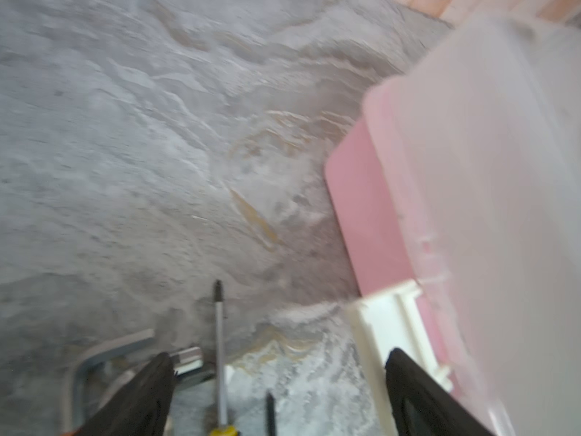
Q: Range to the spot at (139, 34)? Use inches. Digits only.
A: 7.2
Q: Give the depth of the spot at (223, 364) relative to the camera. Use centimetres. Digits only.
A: 14.1
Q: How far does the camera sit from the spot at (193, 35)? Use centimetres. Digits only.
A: 20.2
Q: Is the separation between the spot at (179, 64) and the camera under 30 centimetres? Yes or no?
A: Yes
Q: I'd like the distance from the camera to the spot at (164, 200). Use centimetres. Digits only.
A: 15.6
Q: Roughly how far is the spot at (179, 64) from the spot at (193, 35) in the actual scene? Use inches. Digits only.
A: 1.3
